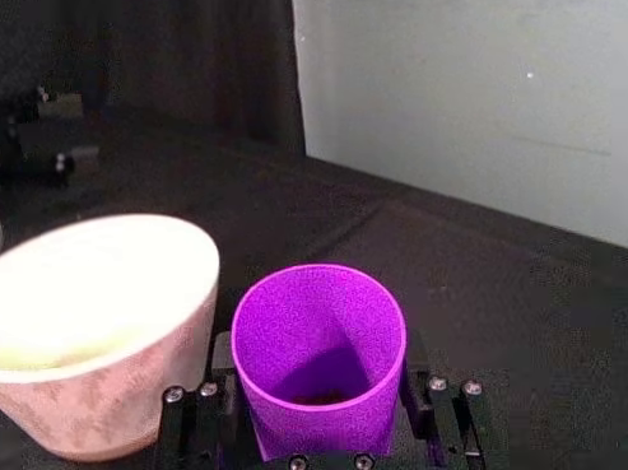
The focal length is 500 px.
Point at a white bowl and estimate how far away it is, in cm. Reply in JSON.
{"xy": [82, 400], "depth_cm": 20.4}
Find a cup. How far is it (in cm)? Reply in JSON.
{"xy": [317, 349], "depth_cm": 17.3}
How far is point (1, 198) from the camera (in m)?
0.549
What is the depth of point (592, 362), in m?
0.275
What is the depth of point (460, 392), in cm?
13.8
